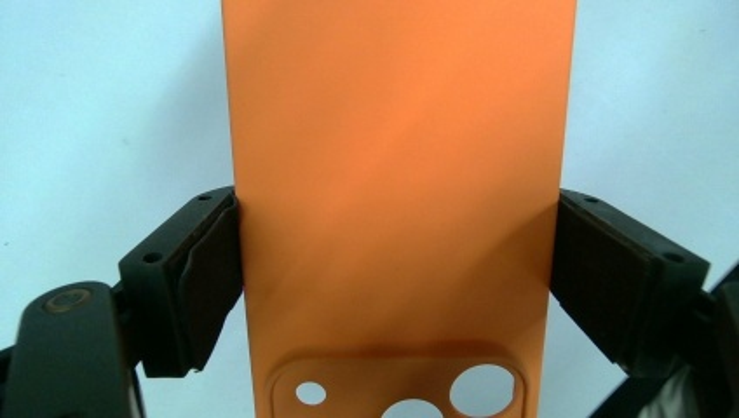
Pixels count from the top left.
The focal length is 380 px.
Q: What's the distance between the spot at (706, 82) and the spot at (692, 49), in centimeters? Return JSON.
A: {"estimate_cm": 1.7}
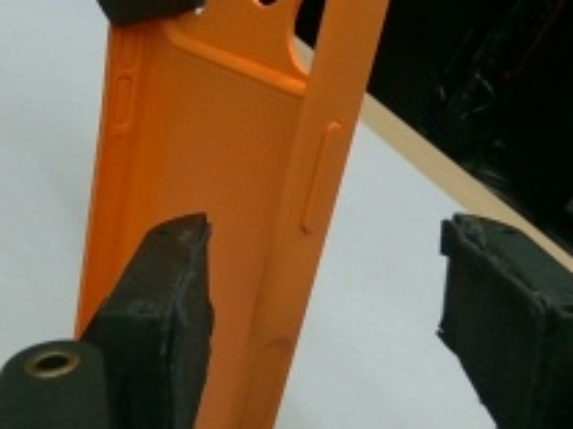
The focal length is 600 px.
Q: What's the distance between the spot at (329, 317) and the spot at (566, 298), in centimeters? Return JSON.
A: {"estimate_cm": 25.1}
